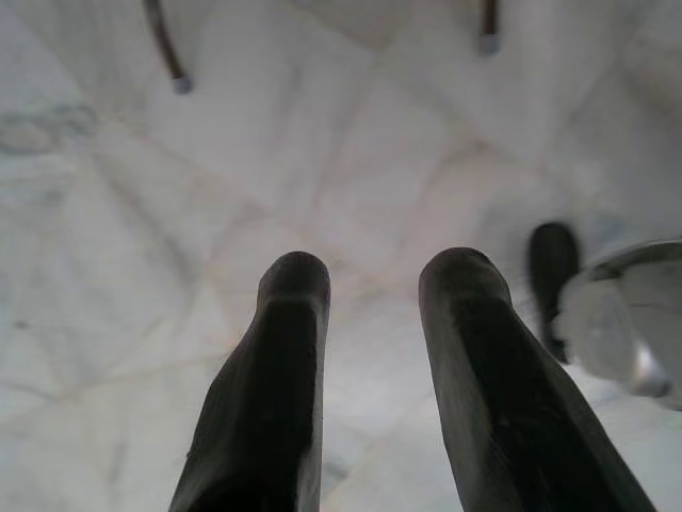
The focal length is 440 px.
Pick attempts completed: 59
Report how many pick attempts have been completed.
59 pick attempts
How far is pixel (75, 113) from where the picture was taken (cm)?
75.2
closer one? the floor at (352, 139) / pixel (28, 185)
floor at (352, 139)
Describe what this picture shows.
Two dark gripper fingers reach over a pale, marble-like floor, with two thin dark legs with grey tips at the top and a rounded silvery object beside a dark oval shape on the right.
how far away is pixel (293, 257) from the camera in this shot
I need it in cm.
9.9
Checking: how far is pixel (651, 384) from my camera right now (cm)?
24.5
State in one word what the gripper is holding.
Nothing
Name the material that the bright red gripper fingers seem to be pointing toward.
The fingers are black, not red; they point toward pale, marble-like stone.
